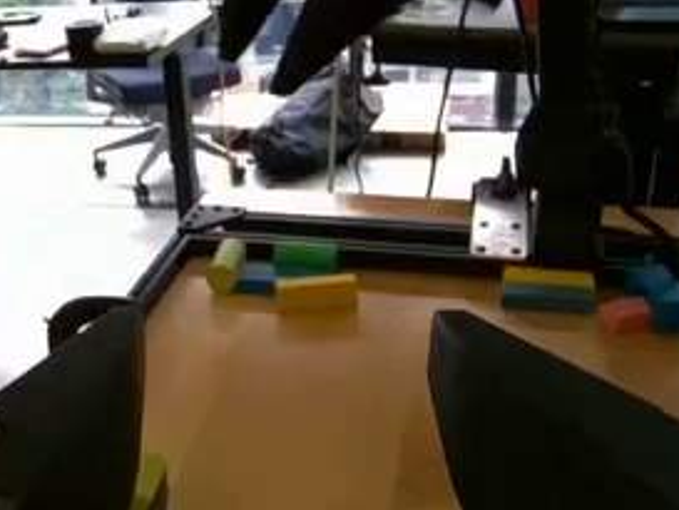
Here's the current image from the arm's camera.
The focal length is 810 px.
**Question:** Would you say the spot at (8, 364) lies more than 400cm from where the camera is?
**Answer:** no

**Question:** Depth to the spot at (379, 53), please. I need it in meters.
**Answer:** Estimated at 1.169m.

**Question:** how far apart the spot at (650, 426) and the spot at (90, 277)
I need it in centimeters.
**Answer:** 267.1cm

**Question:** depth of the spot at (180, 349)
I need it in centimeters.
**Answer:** 68.3cm, roughly.

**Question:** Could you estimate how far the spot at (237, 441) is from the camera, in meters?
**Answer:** Close to 0.582m.

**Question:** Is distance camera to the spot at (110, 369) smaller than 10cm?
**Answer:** yes

